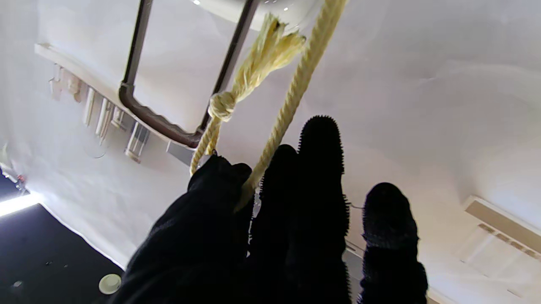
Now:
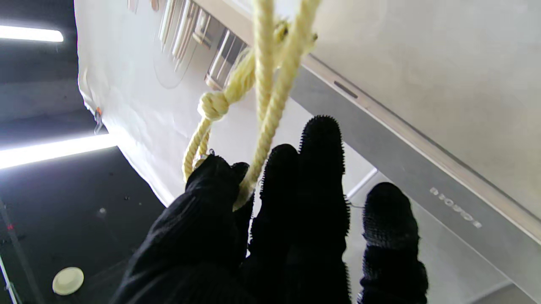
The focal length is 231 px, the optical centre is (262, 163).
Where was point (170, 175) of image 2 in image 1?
[106, 225]
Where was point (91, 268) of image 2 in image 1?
out of view
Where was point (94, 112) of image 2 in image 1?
[16, 180]
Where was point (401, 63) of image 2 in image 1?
[227, 142]
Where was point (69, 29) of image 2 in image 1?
out of view
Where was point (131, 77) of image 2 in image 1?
[58, 150]
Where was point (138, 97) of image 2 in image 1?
[66, 165]
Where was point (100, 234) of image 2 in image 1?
out of view
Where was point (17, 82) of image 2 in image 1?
out of view
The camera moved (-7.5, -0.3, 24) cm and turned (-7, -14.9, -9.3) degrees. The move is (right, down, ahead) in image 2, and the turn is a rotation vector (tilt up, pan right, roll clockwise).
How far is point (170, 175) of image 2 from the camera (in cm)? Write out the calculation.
In image 1: (106, 225)
Lens distortion: small
Corrected for the turn = (106, 225) rotated by (7, 14.9, 9.3) degrees = (179, 172)
Parallax in x = 179 - 170 = 9 px, too small to triangulate
Estimated depth ≈ 60.1 cm
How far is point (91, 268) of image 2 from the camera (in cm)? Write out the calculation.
In image 1: out of view, so can't triangulate
Estimated depth ≈ 161.5 cm
